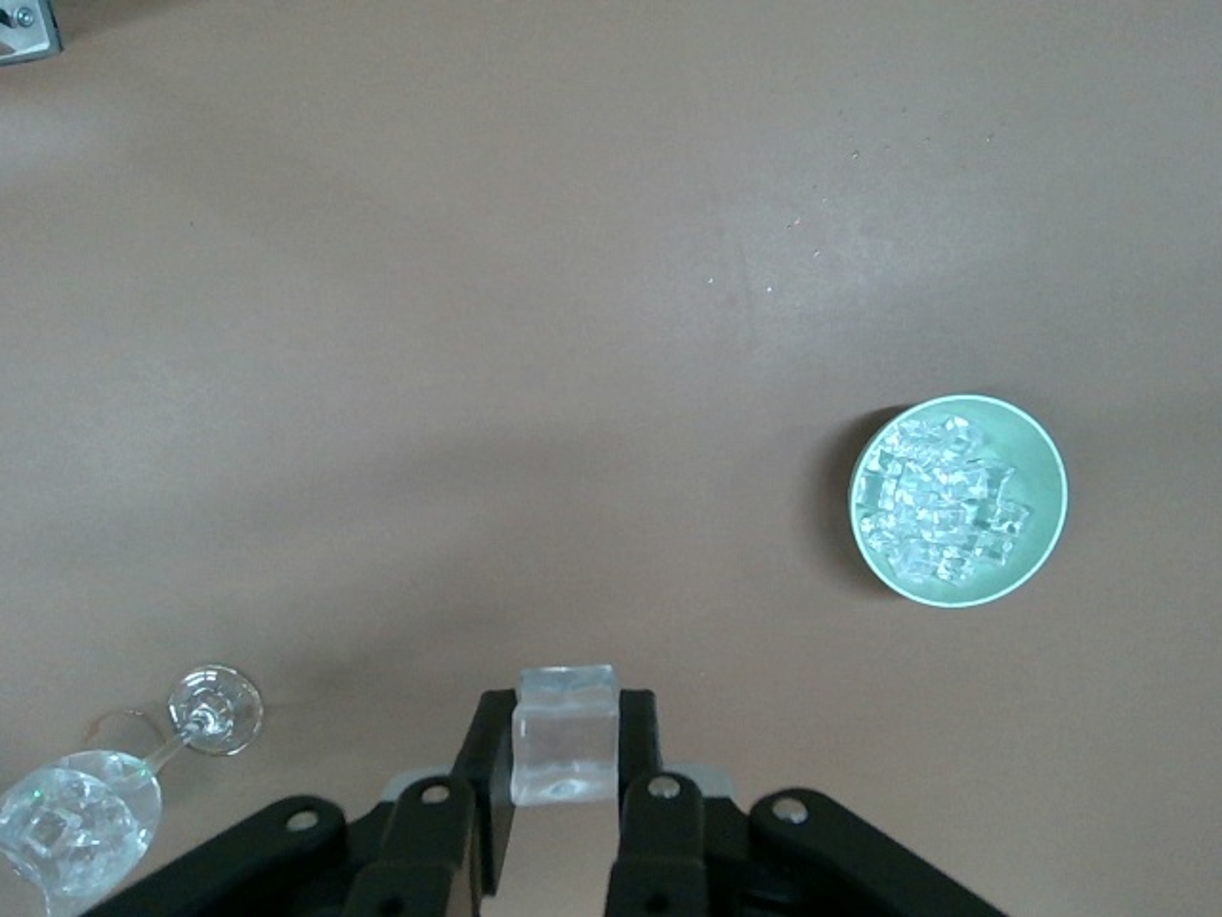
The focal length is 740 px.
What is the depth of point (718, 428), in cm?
50.7
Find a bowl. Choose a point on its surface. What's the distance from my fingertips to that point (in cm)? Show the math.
Where the fingertips would meet: pixel (566, 730), depth: about 16.4 cm
Bowl: pixel (955, 503), depth: about 49.0 cm
Forward = object depth - fingertip depth = 49.0 - 16.4 = 32.6 cm
Right of the fingertips: about 23.7 cm
Down from the fingertips: about -3.2 cm
Total distance = sqrt(forward^2 + right^2 + down^2) = sqrt(32.6^2 + 23.7^2 + (-3.2)^2) = 40.4 cm
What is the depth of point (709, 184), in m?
0.485
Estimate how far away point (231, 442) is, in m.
0.514
